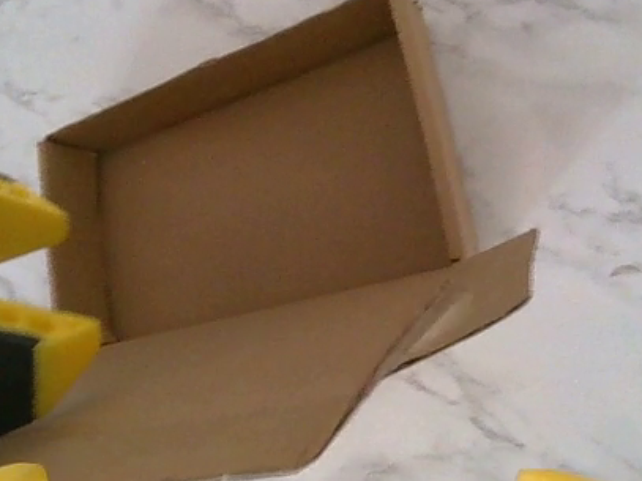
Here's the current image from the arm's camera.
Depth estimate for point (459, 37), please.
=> Its depth is about 38.1 centimetres.
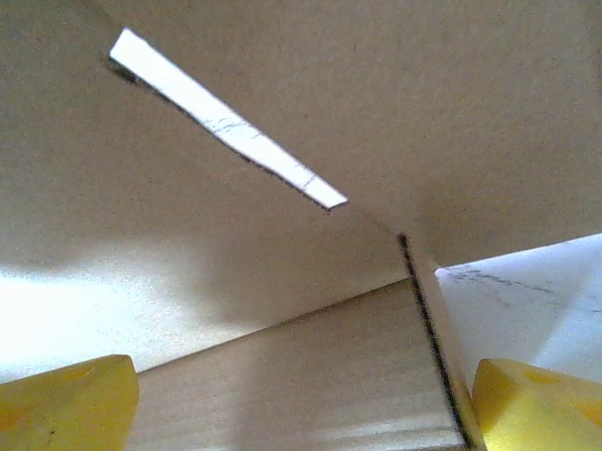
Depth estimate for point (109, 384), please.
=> Its depth is about 8.2 centimetres.
